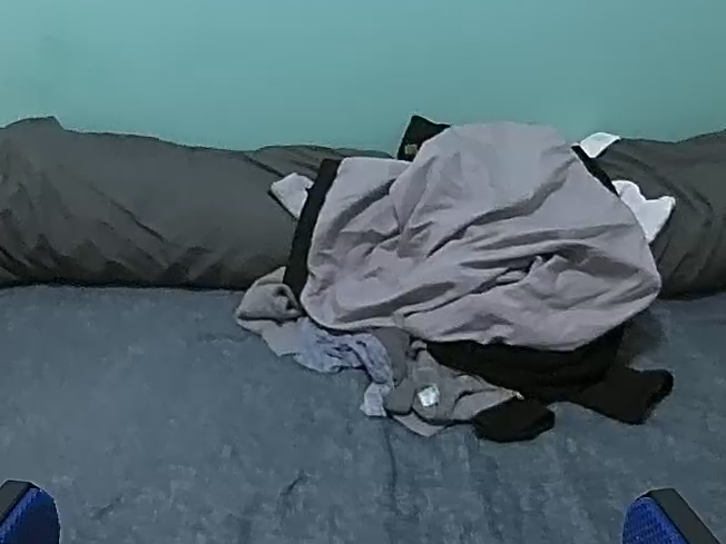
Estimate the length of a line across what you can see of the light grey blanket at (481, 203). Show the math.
Physical span ≈ 26.3 cm
Edge pixels: (473, 340), (487, 124)
Span in pixels = sqrt((487 - 473)^2 + (340 - 124)^2) = 216 px
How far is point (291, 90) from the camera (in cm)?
121.2
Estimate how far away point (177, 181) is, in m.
1.11
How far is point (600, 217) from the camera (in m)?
0.71
